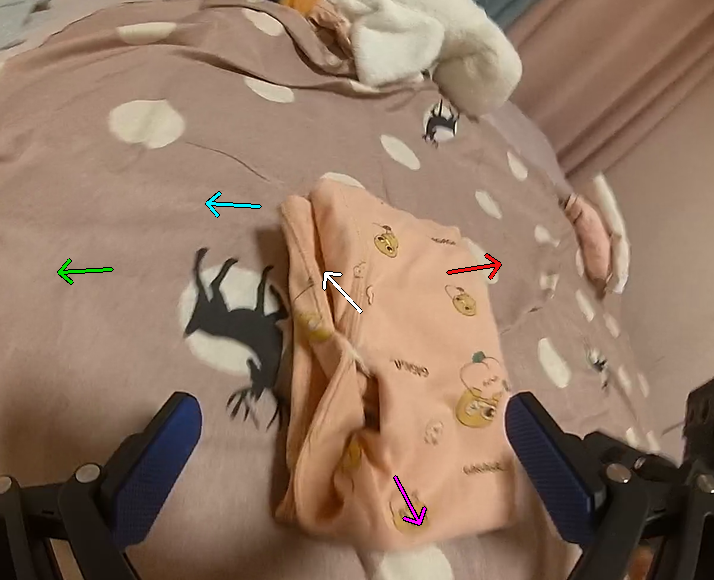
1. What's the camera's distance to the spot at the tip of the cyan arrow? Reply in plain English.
Somewhere near 22.6 cm.
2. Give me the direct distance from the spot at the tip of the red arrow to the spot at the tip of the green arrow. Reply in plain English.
Looks like 47.9 cm.
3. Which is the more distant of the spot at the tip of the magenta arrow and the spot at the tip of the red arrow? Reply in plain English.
It's the spot at the tip of the red arrow.
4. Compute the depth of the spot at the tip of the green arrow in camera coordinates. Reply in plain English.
Its depth is about 13.8 cm.
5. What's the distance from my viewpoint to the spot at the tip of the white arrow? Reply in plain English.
Maybe 20.6 cm.
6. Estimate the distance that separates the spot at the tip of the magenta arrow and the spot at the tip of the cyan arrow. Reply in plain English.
About 23.2 cm.
